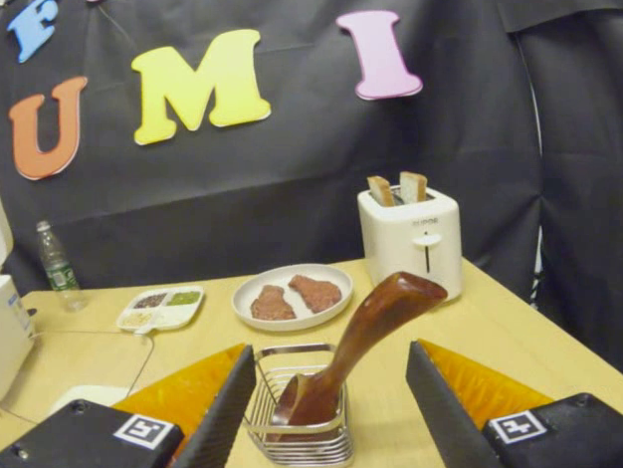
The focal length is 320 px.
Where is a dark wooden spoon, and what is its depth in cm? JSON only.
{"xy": [408, 294], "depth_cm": 15.1}
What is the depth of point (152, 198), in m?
0.707
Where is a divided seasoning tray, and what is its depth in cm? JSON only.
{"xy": [160, 309], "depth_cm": 51.8}
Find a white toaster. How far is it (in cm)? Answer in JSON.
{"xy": [408, 231], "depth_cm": 39.8}
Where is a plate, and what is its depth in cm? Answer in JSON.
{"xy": [315, 271], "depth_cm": 60.1}
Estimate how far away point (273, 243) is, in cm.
76.0
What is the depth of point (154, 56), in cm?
64.8
